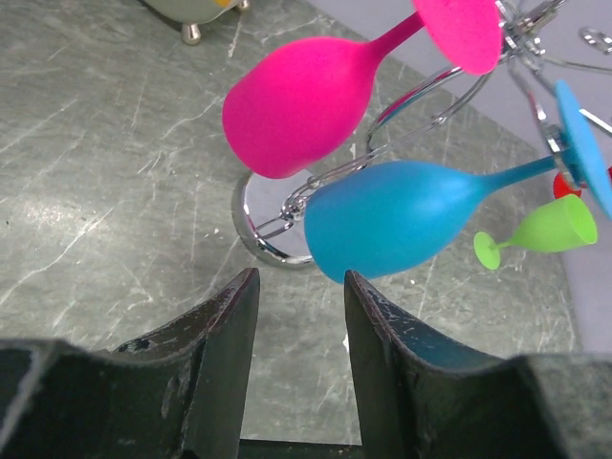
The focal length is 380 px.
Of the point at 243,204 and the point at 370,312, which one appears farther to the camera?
the point at 243,204

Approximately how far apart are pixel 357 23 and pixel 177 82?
41.2cm

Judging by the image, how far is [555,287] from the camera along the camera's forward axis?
0.784 m

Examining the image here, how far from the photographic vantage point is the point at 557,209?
1.841 feet

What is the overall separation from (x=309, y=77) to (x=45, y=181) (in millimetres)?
294

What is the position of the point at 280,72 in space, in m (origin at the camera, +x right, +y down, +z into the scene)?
(-0.015, -0.096, 0.224)

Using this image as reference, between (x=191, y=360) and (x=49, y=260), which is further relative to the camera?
(x=49, y=260)

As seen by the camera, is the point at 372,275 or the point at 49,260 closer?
the point at 372,275

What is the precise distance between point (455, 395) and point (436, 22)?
0.155 meters

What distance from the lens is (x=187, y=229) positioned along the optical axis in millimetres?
415

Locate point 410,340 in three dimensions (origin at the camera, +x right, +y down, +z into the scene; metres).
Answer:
(0.023, 0.024, 0.082)

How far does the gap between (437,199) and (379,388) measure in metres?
0.153

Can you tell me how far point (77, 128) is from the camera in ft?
1.279

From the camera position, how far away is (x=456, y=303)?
1.978 ft

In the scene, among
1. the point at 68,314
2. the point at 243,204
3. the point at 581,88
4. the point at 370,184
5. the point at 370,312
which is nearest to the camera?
the point at 370,312

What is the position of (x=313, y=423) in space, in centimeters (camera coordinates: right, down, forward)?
(0.9, 21.2, 41.3)

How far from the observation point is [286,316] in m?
0.441

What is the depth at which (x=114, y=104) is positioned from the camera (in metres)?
0.419

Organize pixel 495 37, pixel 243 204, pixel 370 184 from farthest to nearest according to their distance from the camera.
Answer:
pixel 243 204 → pixel 370 184 → pixel 495 37

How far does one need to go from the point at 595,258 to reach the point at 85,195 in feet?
3.239

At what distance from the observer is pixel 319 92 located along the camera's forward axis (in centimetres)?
21.3

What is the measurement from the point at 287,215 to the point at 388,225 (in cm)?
24.5

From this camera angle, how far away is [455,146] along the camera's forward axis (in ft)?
2.521
